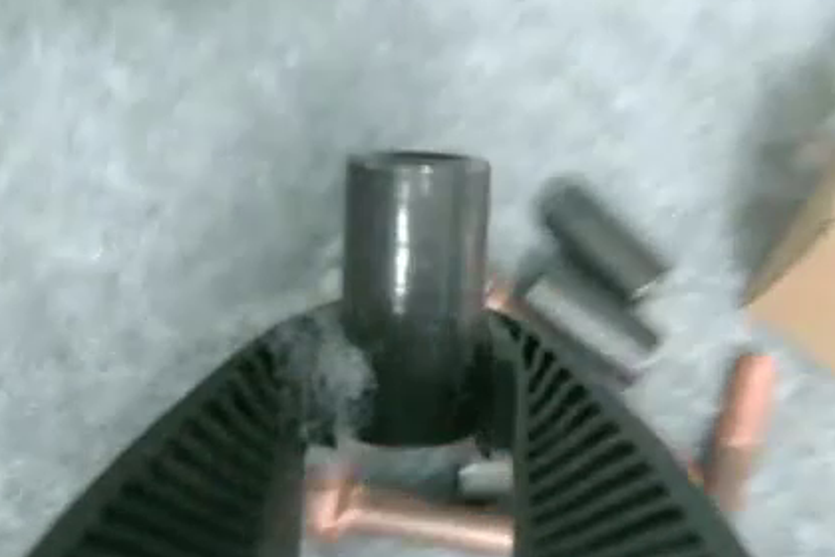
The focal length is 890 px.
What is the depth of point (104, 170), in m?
0.238
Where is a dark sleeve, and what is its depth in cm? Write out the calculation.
Location: (416, 271)
Endpoints: (342, 298), (483, 300)
Apparent size = sqrt((483 - 342)^2 + (300 - 298)^2) = 141 px
True size: about 1.8 cm
Distance from the camera = focal length * true size / apparent size = 890 * 1.8 / 141 = 11.4 cm
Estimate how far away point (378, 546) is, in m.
0.198
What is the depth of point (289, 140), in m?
0.252
